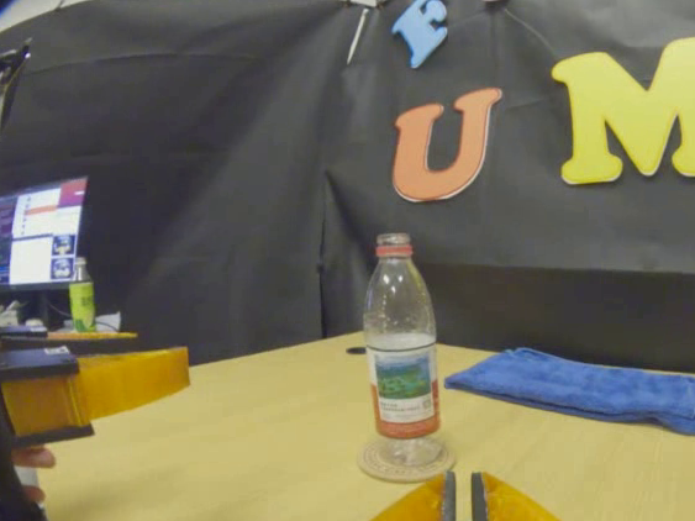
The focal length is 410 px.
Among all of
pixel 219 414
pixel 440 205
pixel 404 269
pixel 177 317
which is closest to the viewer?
pixel 404 269

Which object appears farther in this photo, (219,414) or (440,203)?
(440,203)

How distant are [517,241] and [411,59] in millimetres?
698

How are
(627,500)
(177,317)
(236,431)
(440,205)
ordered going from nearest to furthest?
(627,500), (236,431), (440,205), (177,317)

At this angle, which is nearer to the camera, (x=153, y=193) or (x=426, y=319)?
(x=426, y=319)

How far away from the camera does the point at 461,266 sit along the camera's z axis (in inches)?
29.17

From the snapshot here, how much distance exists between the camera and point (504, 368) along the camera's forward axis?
514 millimetres

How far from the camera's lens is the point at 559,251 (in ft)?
1.907

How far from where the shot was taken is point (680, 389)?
1.057 ft

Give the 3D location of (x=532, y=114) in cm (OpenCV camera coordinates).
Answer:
(33.0, -33.4, 65.0)

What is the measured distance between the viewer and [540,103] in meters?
0.639

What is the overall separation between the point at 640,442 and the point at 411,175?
76.1cm

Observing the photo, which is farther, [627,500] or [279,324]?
[279,324]

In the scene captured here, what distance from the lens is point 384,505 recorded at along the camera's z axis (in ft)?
0.800

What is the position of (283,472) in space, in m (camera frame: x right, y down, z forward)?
(-0.074, 0.212, 0.311)

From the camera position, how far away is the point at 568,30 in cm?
58.0

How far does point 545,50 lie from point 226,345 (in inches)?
44.37

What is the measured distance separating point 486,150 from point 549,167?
151 mm

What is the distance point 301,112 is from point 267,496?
116.3cm

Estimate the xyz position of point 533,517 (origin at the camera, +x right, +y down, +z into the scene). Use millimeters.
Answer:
(49, 87, 83)

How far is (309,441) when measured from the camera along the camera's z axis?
14.78 inches

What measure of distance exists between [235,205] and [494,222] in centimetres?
73.2

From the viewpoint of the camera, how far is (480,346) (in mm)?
701
